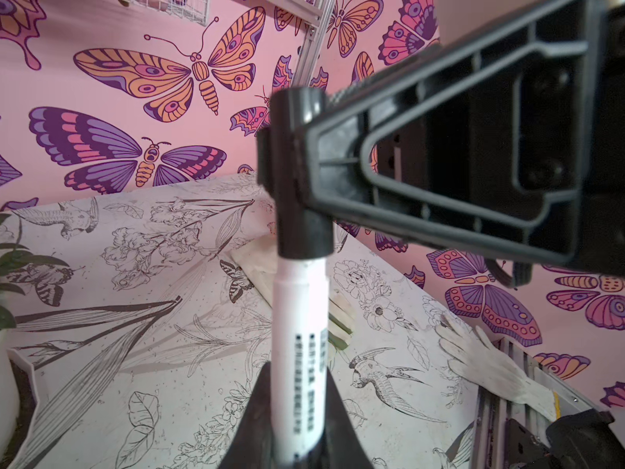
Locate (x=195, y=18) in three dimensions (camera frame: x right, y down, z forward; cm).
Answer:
(-14.2, -24.4, 30.4)

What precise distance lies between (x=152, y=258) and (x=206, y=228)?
0.12 meters

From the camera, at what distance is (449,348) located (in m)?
0.53

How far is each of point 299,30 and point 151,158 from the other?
46.4cm

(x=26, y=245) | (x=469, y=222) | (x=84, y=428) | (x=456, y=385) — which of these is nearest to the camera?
(x=469, y=222)

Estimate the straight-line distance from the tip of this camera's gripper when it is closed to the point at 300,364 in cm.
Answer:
4.2

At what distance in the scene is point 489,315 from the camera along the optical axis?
25.02 inches

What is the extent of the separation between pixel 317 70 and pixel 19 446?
0.81m

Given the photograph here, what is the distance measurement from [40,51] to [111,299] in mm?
333

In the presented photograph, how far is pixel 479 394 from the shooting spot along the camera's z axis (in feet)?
1.58

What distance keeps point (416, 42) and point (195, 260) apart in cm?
60.7

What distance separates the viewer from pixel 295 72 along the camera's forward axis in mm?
715

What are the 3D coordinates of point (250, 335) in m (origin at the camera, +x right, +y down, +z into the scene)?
(-0.095, 0.140, 0.389)

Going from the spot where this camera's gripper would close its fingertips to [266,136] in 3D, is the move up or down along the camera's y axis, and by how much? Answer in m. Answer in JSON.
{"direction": "up", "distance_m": 0.070}

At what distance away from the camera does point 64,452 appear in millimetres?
228

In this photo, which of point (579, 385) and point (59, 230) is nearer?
point (59, 230)

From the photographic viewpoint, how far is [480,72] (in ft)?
0.20

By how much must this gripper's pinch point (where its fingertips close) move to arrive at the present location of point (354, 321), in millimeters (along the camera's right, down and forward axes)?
(78, 94, 382)

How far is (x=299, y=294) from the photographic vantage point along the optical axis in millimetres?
58

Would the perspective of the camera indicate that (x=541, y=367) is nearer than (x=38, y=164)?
No

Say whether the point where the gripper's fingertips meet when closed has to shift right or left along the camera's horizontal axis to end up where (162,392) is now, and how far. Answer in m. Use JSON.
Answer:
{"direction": "left", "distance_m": 0.165}

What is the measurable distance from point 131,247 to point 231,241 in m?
0.17

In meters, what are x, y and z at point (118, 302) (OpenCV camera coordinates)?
(-0.268, 0.087, 0.345)

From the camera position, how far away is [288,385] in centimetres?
6.0

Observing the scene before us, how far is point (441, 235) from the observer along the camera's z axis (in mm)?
67

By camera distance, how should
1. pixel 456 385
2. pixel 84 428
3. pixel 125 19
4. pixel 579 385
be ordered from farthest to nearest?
pixel 579 385 > pixel 456 385 > pixel 125 19 > pixel 84 428

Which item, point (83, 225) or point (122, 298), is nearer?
point (122, 298)
